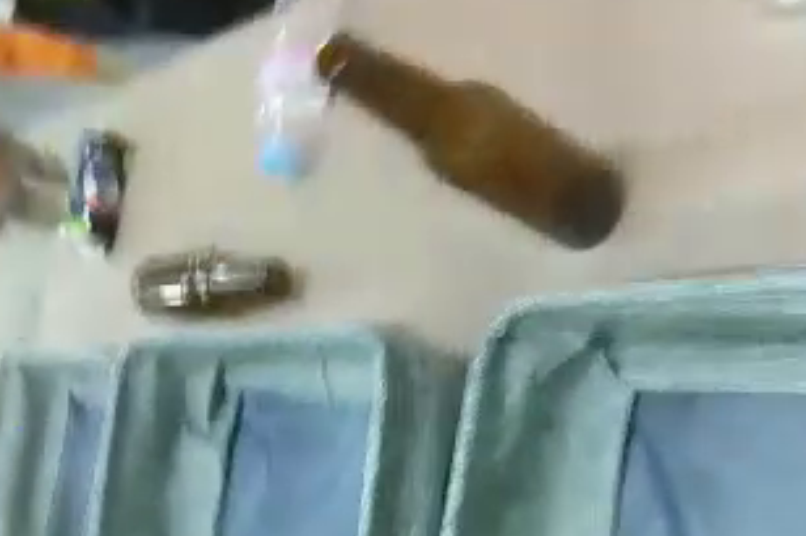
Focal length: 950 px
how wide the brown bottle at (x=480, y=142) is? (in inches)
2.0 in
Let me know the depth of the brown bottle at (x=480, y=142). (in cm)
42.5 cm
